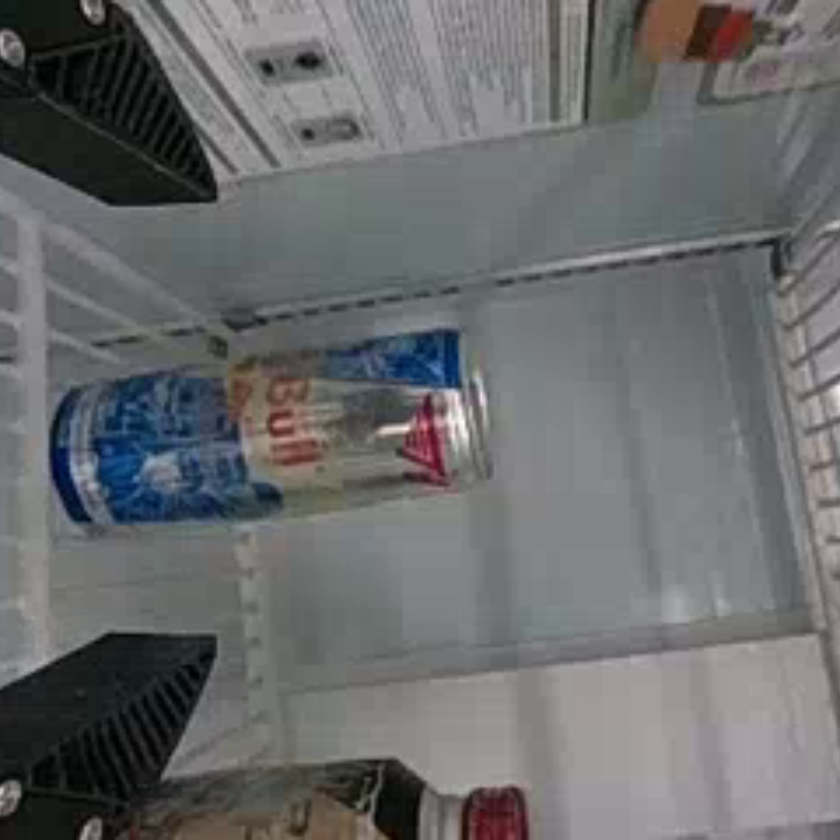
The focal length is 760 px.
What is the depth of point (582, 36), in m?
0.20
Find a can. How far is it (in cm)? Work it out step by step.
Location: (351, 418)
Opposite edges: (55, 468), (483, 400)
Apparent size = √((483 − 55)² + (468 − 400)²) = 433 px
True size ≈ 13.1 cm
Distance = focal length × true size / apparent size = 760 × 13.1 / 433 = 23.0 cm
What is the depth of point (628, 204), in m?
0.31
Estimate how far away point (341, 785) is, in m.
0.23
